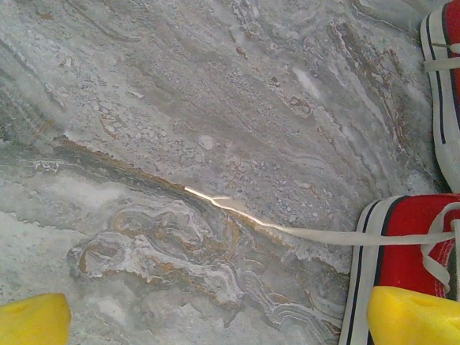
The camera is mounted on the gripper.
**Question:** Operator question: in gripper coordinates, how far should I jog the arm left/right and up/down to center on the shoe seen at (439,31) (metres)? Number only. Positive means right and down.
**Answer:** (+0.242, -0.084)

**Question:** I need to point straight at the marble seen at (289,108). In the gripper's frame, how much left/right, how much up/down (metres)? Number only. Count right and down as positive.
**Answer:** (+0.058, -0.024)

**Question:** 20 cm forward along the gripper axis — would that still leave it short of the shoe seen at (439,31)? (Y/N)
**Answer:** Y

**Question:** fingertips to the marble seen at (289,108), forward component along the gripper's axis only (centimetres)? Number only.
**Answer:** 18.1

